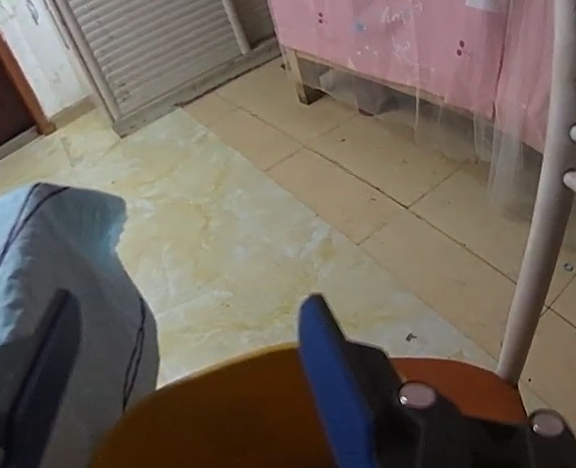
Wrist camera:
Operator: What's the depth of the point at (x=382, y=112) in this frame (m)? Number only.
Robot: 1.61
Operator: how about the point at (x=209, y=112), is it farther than 4 m from the camera
Write 1 for yes and 0 for no.
Robot: 0
Operator: depth from camera for the point at (x=390, y=35)
(Unit: m) Number only.
Robot: 1.25
Operator: What's the camera depth reading for the point at (x=103, y=112) (m)? Number only.
Robot: 2.05
Operator: Is the point at (x=489, y=297) or the point at (x=137, y=235) the nearer one?
Robot: point at (x=489, y=297)
Operator: how far away is the point at (x=379, y=272) from the point at (x=209, y=112)
(Unit: m) Number only.
Robot: 1.24
Operator: I'd like the distance from the camera to the point at (x=379, y=272). (Unit: m) Number only.
Robot: 1.18
